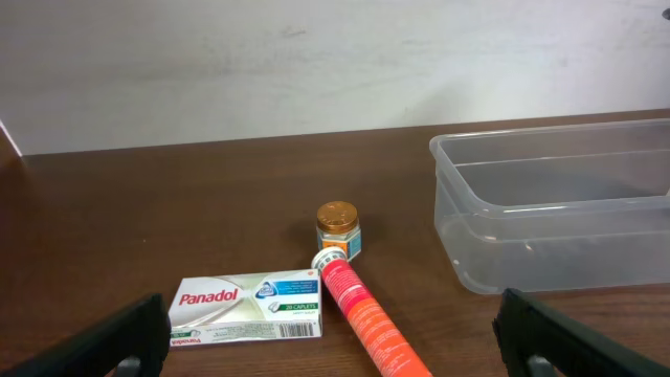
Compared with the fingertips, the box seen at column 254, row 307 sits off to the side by 0.062 m left.
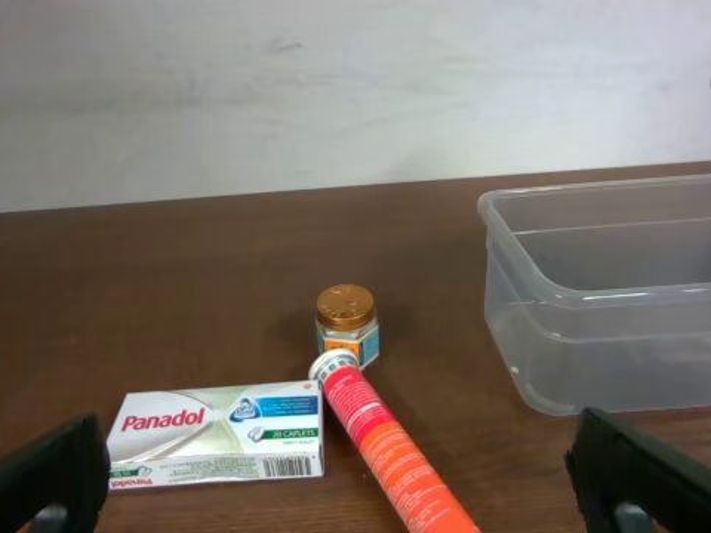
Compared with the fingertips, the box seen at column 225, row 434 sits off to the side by 0.063 m left.
